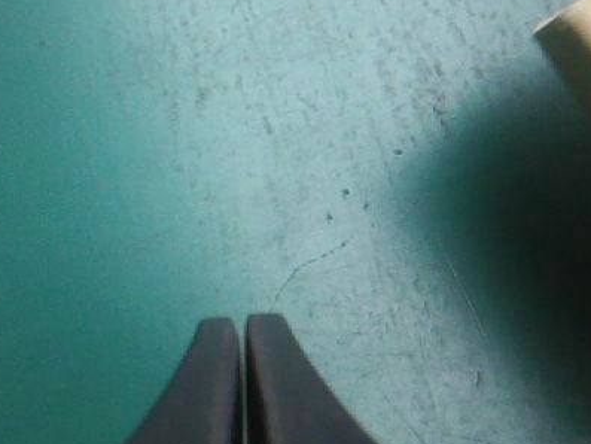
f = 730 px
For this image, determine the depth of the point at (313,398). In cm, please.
about 9.1 cm
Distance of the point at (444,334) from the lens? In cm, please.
about 31.6 cm
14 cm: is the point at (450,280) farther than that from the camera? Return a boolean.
true
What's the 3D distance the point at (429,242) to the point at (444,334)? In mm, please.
about 39 mm
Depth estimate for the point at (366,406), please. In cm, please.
about 30.8 cm
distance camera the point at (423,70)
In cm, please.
about 33.7 cm
